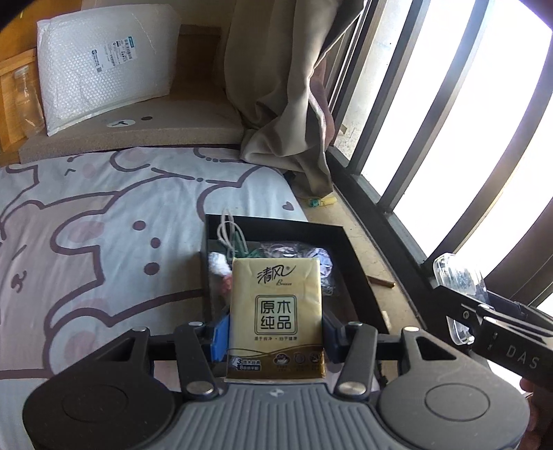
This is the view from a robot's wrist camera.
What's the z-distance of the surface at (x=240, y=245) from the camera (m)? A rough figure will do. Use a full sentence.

In camera coordinates, the surface at (x=240, y=245) has a depth of 0.31m.

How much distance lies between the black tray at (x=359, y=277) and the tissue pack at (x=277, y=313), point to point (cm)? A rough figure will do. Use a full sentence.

A string stretched from the black tray at (x=359, y=277) to the tissue pack at (x=277, y=313) would measure 22cm.

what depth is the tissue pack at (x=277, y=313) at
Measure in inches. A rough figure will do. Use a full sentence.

The distance between the lens and the tissue pack at (x=277, y=313) is 5in.

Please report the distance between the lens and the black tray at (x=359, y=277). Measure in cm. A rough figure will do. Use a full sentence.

The range from the camera to the black tray at (x=359, y=277) is 33cm.

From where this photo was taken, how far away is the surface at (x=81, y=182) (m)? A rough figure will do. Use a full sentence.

The surface at (x=81, y=182) lies at roughly 0.36m from the camera.

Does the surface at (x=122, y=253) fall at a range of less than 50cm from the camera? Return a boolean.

true

